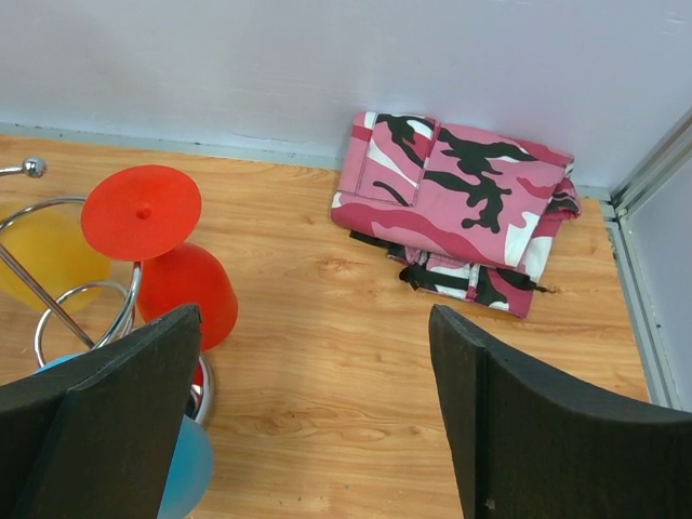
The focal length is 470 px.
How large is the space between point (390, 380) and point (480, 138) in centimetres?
31.2

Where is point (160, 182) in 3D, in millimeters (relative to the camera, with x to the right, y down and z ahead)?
(-123, -51, 304)

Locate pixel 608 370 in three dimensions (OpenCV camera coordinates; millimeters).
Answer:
(293, 124, 526)

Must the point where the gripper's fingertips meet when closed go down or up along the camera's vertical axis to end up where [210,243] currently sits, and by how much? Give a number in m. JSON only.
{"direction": "up", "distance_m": 0.038}

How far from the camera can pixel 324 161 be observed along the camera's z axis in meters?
0.661

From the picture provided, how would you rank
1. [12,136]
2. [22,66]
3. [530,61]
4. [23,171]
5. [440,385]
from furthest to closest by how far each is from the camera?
1. [12,136]
2. [22,66]
3. [530,61]
4. [23,171]
5. [440,385]

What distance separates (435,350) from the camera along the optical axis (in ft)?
0.467

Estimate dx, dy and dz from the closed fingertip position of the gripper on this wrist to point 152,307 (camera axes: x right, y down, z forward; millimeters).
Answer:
(-140, 19, 209)

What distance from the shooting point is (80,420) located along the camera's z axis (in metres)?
0.078

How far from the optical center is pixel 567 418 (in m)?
0.065

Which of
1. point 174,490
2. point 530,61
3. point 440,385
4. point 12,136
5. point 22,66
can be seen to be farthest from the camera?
point 12,136

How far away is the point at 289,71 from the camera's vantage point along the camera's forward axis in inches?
21.70

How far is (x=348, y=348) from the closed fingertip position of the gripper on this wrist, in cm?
37.0

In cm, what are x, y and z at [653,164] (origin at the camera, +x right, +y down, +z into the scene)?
(40.4, -12.5, 61.8)

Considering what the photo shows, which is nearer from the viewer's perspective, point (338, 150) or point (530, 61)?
point (530, 61)

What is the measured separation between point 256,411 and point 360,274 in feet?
0.643

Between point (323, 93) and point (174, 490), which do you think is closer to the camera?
point (174, 490)

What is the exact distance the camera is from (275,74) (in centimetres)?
55.6

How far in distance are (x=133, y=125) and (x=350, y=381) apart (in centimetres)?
46.2

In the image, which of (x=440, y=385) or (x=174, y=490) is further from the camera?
(x=174, y=490)

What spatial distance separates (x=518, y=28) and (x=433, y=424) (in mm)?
422

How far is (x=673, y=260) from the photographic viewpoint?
0.597m

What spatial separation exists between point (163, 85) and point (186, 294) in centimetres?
34.6

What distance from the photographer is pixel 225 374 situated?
48.3cm

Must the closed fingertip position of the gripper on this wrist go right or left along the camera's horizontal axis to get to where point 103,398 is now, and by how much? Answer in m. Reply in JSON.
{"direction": "left", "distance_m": 0.035}

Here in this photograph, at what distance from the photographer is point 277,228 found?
0.580 metres

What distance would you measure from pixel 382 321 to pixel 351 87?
285mm
